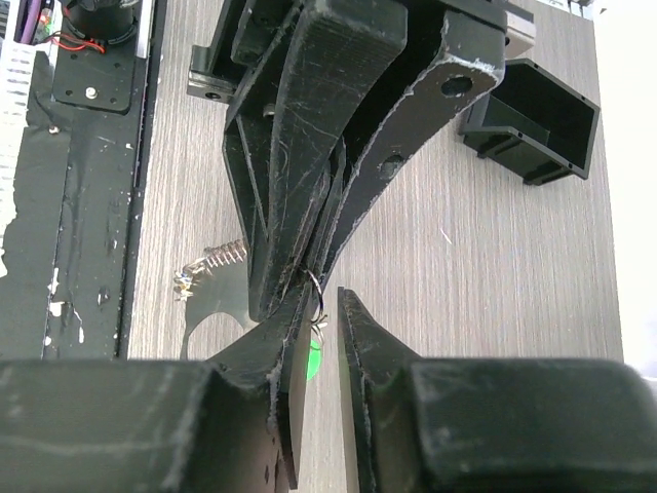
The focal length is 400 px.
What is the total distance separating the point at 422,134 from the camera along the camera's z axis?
0.12 metres

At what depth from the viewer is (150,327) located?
1.326 feet

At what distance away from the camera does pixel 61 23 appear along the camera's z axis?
1.350ft

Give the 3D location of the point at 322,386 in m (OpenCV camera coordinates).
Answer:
(-0.008, 0.159, 0.453)

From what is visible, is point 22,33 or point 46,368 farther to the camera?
point 22,33

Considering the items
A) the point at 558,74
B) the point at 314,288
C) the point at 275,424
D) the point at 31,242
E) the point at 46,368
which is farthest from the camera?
the point at 558,74

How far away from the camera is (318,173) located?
12.1cm

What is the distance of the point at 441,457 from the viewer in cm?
3.1

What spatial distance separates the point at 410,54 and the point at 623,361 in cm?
71.2

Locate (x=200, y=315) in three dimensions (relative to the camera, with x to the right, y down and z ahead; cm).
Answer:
(-13.6, 7.3, 42.2)

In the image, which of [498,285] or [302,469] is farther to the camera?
[498,285]

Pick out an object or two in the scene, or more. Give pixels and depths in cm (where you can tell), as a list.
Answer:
- black bin (533,118): 61.0 cm
- fine chain (214,259)

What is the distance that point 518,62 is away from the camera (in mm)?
533

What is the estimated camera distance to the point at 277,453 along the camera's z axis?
0.226ft

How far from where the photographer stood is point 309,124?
4.25 inches

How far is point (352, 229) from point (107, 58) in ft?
1.36

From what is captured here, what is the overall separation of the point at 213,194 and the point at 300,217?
33.9 centimetres
